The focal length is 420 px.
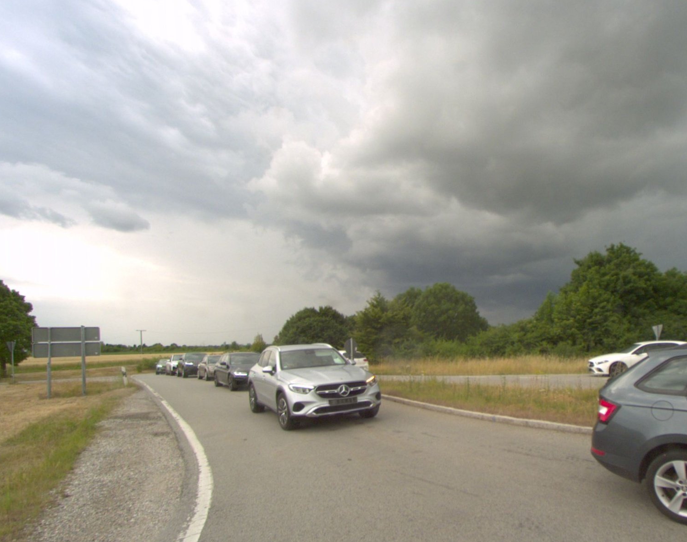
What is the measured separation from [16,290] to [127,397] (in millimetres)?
35634

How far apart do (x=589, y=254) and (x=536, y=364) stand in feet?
58.8

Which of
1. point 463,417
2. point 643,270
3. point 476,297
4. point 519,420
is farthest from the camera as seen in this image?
point 476,297

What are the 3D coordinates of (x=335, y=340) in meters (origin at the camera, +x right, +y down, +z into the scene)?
(-0.61, 8.33, 51.28)

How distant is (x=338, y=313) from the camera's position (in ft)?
204

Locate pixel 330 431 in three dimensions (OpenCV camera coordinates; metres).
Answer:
(-0.23, 3.09, 7.98)

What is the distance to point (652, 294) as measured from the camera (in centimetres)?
2922

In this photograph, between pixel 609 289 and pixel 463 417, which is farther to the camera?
pixel 609 289

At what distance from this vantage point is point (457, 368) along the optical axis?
23543 millimetres

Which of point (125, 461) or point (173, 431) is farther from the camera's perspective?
point (173, 431)

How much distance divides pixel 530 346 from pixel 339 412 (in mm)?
27162

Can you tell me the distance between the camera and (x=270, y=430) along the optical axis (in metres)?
8.86

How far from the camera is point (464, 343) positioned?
3478 centimetres

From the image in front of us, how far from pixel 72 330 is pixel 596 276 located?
108 ft

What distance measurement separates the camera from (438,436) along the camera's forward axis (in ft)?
22.1

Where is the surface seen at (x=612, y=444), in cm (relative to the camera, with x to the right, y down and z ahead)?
(226, 143, 295)

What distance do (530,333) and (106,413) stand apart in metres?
27.9

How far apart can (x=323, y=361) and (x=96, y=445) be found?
4.48m

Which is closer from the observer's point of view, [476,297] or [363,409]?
[363,409]

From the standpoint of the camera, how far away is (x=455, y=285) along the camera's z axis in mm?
41207

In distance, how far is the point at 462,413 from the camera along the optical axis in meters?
7.84

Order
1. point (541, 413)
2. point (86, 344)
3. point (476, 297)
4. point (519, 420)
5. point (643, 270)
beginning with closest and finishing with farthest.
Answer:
1. point (519, 420)
2. point (541, 413)
3. point (86, 344)
4. point (643, 270)
5. point (476, 297)

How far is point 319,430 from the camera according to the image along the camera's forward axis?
830cm
